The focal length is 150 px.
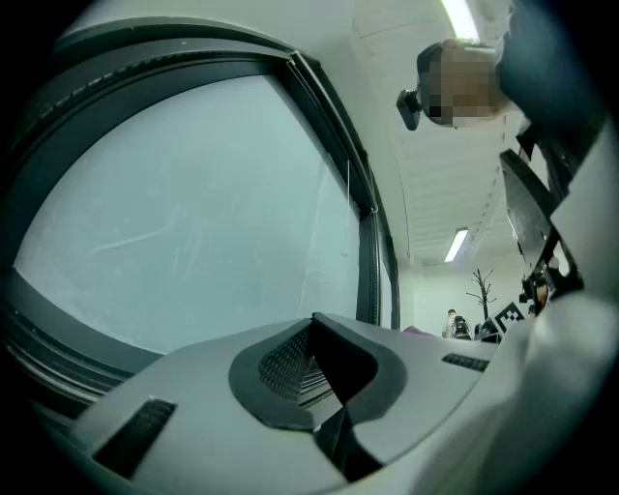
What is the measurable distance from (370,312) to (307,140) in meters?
0.685

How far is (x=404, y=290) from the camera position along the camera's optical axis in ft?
7.634

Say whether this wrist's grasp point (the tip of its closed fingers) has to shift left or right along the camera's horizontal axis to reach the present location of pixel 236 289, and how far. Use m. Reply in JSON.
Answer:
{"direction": "left", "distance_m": 0.110}

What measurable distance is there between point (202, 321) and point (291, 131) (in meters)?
0.493

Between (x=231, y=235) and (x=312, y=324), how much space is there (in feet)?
0.534

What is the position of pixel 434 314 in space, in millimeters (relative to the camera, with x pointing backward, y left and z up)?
(-2033, -2244, -1216)

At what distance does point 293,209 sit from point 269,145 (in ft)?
0.514

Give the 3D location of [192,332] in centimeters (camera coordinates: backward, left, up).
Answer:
(-12.5, 13.3, -9.6)

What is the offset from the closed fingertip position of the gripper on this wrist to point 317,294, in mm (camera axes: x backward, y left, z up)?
(-239, -9, -62)

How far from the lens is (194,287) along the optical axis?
13.9cm

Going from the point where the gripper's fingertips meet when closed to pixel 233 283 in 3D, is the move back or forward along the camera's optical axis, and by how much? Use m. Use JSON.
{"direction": "forward", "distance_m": 0.072}

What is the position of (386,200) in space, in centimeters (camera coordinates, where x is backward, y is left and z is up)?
(-174.9, -99.7, 62.2)

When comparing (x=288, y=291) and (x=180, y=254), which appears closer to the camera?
(x=180, y=254)

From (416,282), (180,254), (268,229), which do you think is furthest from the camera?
(416,282)

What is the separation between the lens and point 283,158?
31.9cm

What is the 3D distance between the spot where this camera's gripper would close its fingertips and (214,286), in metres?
0.137

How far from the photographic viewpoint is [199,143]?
15.4 cm

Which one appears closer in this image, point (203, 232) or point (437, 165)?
point (203, 232)

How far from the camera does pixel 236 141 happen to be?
20.9 centimetres

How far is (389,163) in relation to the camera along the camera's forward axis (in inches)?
53.89

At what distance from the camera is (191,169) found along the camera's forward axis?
0.477ft

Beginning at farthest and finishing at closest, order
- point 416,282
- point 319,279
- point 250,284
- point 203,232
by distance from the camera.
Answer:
point 416,282 → point 319,279 → point 250,284 → point 203,232

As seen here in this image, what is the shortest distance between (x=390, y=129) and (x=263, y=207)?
1608mm

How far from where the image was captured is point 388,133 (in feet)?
3.679

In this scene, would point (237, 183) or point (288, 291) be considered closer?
point (237, 183)

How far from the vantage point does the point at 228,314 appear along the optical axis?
0.551 ft

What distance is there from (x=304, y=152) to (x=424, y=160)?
1.741 meters
